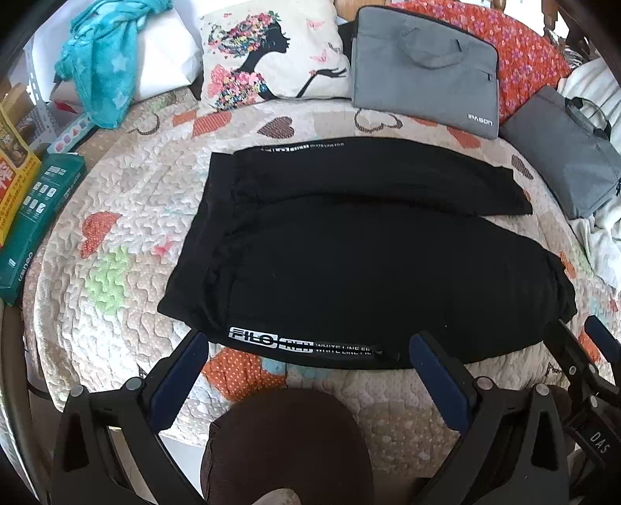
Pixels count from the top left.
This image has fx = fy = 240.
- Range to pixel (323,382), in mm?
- approximately 209 millimetres
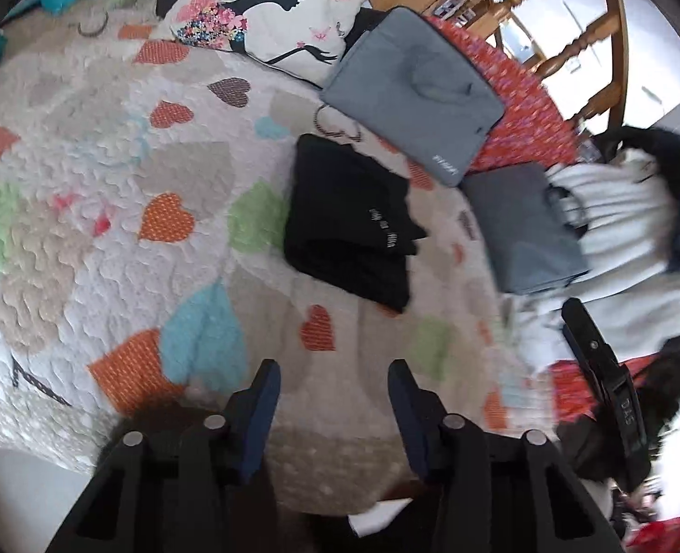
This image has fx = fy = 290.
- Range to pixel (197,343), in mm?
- approximately 212 millimetres
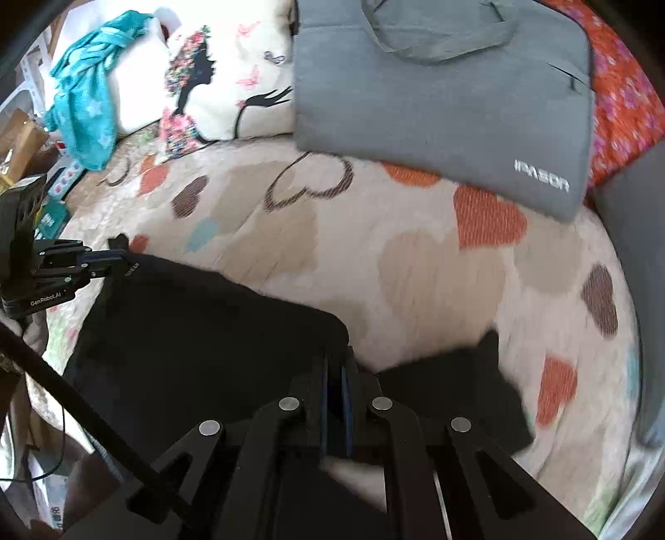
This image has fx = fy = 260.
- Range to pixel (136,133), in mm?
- approximately 472 millimetres
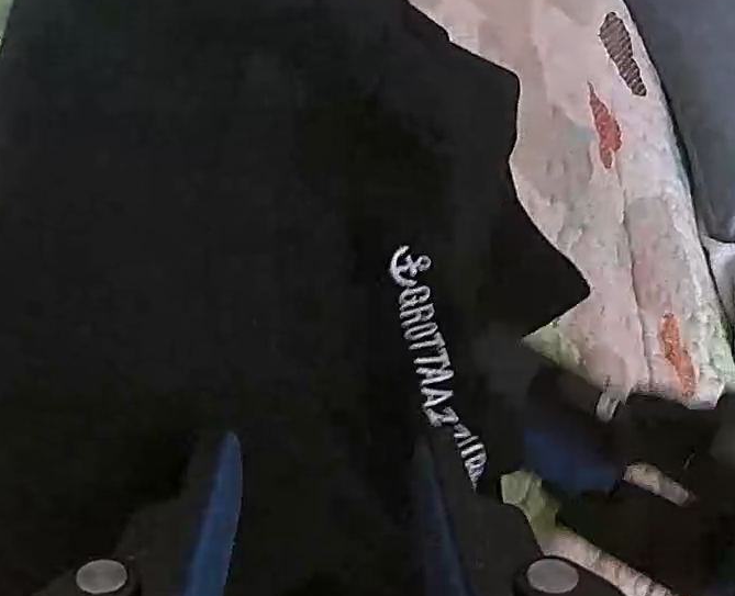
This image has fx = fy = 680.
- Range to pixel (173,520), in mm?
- approximately 91 millimetres
